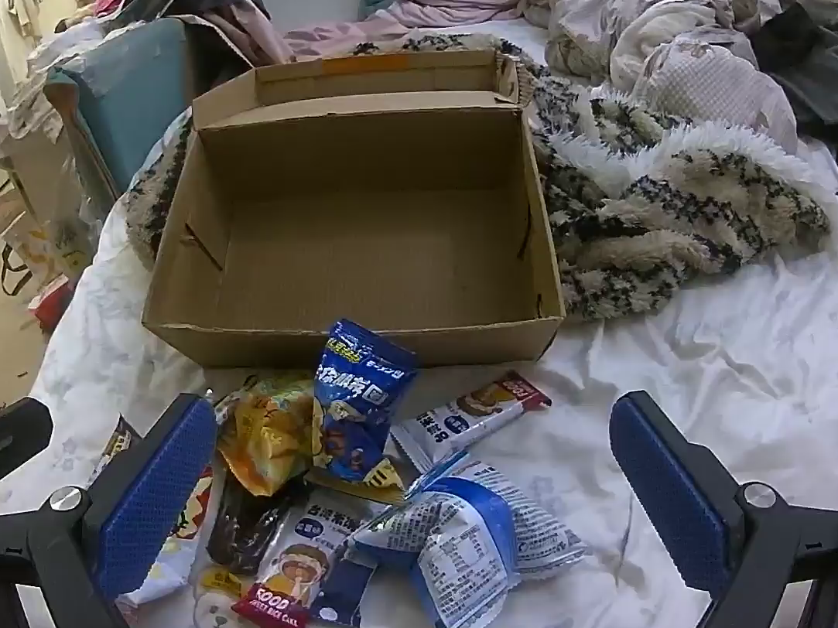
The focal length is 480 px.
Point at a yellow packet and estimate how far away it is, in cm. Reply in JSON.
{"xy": [271, 435], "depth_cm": 26.0}
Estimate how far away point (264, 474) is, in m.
0.245
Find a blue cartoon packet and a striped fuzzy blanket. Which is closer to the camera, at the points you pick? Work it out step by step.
Blue cartoon packet: pixel (360, 404), depth ≈ 22.8 cm
Striped fuzzy blanket: pixel (666, 211), depth ≈ 37.2 cm
Depths: 22.8 < 37.2
Closer: blue cartoon packet
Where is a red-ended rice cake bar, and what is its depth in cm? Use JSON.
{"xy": [287, 582], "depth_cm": 21.3}
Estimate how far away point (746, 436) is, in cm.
25.7
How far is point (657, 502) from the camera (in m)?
0.081
